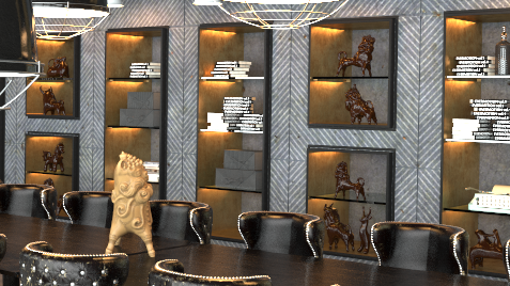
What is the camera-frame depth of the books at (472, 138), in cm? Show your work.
Opposite edges: (450, 138), (493, 137)
Real size across the line of sight ≈ 30.5 cm
Apparent size = √((493 - 450)² + (138 - 137)²) = 43 px
Focal length ≈ 950 px
Depth = focal length · real size / apparent size = 950 · 30.5 / 43 = 673.8 cm
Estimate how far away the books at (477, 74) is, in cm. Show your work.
Opposite edges: (453, 74), (495, 74)
Real size across the line of sight ≈ 29.9 cm
Apparent size = 495 - 453 = 42 px
Depth = focal length · real size / apparent size = 950 · 29.9 / 42 = 676.3 cm
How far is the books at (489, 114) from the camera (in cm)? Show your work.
Opposite edges: (473, 115), (509, 115)
Real size across the line of sight ≈ 25.8 cm
Apparent size = 509 - 473 = 36 px
Depth = focal length · real size / apparent size = 950 · 25.8 / 36 = 680.8 cm
